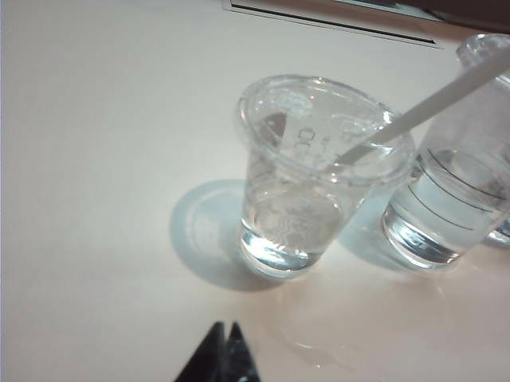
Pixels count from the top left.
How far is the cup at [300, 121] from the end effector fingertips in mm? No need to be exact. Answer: 141 millimetres
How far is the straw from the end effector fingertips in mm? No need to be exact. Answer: 147 millimetres
